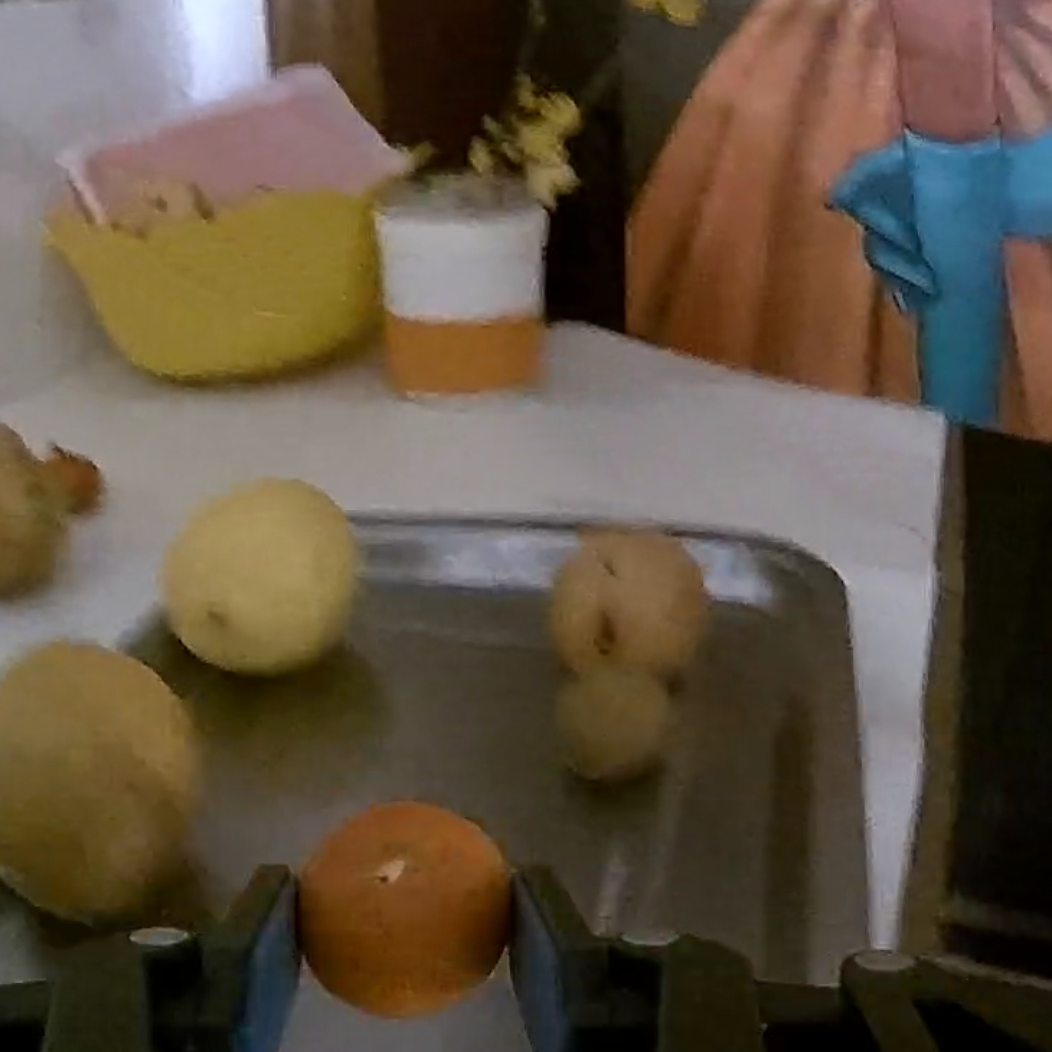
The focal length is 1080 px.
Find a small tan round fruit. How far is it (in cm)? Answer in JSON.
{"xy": [627, 594], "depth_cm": 27.5}
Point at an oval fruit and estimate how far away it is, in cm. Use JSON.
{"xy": [260, 581], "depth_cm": 28.7}
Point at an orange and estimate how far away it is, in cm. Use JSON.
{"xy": [404, 905], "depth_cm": 12.5}
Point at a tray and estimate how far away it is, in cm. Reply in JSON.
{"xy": [740, 848], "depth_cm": 22.9}
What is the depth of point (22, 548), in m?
0.35
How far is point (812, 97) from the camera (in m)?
0.67
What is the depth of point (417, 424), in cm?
49.4
